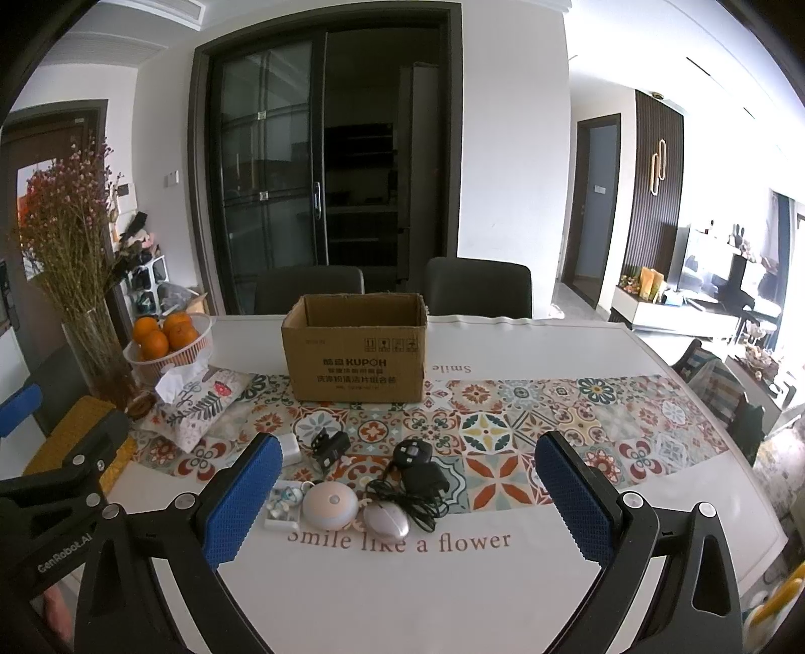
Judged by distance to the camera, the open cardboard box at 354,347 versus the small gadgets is farther.
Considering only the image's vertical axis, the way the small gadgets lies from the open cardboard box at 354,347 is down.
